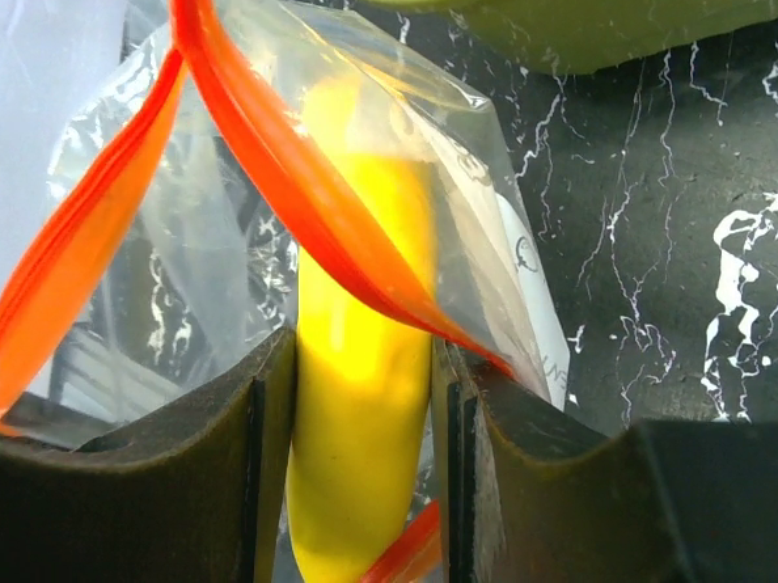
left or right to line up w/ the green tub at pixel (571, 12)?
Hmm, right.
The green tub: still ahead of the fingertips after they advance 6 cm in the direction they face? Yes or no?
Yes.
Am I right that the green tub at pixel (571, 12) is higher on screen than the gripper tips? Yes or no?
Yes.
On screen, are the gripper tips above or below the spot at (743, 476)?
In the picture, the gripper tips are above the spot at (743, 476).
